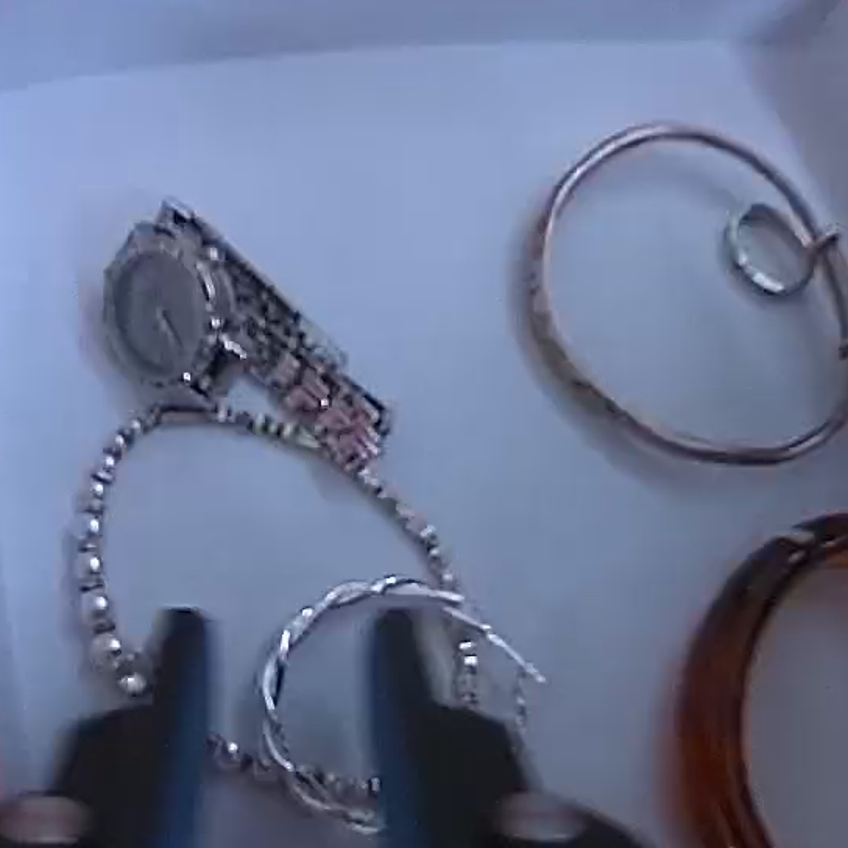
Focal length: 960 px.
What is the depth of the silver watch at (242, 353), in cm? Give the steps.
True size ~ 2.2 cm
Endpoints: (197, 401), (290, 304)
Apparent size = sqrt((290 - 197)**2 + (401 - 304)**2) = 134 px
Depth = focal length * true size / apparent size = 960 * 2.2 / 134 = 15.8 cm
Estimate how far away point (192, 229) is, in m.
0.157
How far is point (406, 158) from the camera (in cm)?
17.4
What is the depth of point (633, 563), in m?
0.147
